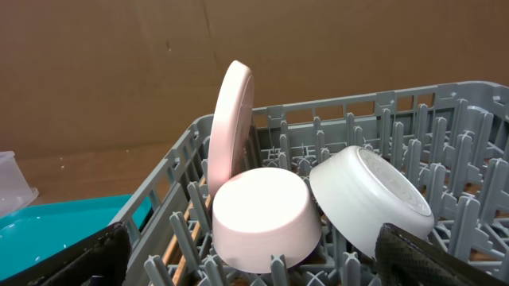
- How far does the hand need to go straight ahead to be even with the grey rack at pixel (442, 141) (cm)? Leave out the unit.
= 27
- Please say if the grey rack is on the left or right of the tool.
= right
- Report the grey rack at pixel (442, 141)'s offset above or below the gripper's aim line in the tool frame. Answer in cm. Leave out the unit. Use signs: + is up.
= -8
